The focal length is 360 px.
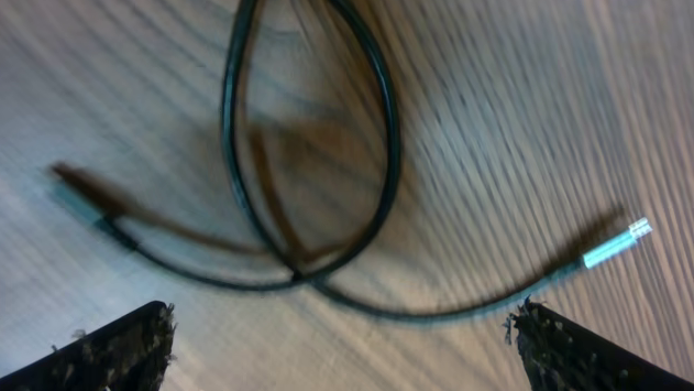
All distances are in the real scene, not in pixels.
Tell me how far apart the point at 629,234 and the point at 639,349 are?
0.233 ft

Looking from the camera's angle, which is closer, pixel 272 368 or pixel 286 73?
pixel 286 73

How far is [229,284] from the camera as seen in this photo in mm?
155

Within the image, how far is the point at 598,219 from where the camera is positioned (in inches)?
5.99

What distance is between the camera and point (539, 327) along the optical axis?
8.3 cm

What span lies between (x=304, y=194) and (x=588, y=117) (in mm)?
114

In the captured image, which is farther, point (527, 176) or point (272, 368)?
point (272, 368)

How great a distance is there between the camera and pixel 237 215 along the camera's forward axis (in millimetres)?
143

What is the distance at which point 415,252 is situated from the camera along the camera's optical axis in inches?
6.04

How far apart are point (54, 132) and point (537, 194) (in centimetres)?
18.7

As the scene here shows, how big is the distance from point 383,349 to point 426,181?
0.086 metres

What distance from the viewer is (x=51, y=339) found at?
161 millimetres

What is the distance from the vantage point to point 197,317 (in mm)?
160

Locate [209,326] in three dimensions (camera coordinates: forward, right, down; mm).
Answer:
(162, -63, 60)

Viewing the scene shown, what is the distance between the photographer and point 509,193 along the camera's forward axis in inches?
5.74

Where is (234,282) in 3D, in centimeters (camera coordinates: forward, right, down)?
(15.5, -4.9, 3.8)

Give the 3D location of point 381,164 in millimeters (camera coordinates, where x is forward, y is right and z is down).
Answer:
(139, 13, -12)

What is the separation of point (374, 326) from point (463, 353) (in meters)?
0.048

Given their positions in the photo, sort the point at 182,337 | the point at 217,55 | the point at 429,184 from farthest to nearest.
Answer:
the point at 182,337, the point at 429,184, the point at 217,55

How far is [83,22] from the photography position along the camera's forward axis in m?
0.117

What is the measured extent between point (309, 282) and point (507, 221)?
0.088m

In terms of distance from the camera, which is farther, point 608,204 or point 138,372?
point 608,204

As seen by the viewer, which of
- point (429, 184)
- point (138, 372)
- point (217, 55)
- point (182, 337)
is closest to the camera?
point (138, 372)
